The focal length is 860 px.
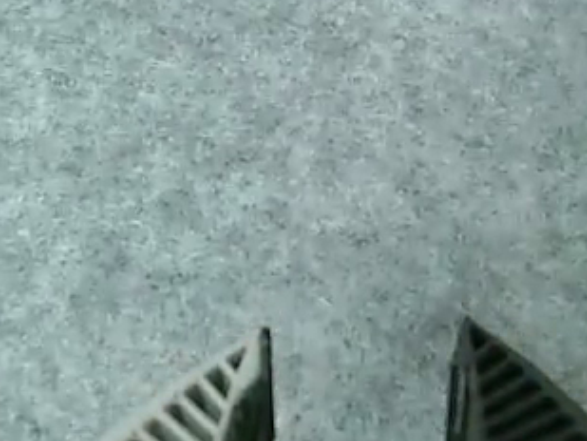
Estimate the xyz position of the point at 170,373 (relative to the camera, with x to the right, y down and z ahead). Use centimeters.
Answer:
(-2.6, 3.3, 18.5)

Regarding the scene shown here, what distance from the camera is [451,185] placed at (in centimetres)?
19.7

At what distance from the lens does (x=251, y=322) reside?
0.188 meters

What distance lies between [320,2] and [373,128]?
0.033m

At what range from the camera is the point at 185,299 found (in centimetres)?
18.9

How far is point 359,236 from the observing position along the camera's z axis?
19.3 cm

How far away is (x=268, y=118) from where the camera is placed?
198mm

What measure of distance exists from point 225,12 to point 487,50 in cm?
6.2

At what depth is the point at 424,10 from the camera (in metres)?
0.205

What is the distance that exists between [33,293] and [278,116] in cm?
6.6

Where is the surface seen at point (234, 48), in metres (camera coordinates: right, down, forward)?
(-0.013, -0.040, 0.201)

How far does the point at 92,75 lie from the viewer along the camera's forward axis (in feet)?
0.649

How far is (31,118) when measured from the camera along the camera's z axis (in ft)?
0.640

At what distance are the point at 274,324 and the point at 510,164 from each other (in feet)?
0.216

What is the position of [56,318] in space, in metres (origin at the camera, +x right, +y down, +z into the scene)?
(-0.050, 0.021, 0.187)

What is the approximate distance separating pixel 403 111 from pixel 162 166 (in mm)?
56

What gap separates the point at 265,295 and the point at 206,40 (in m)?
0.060

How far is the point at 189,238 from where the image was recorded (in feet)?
0.628
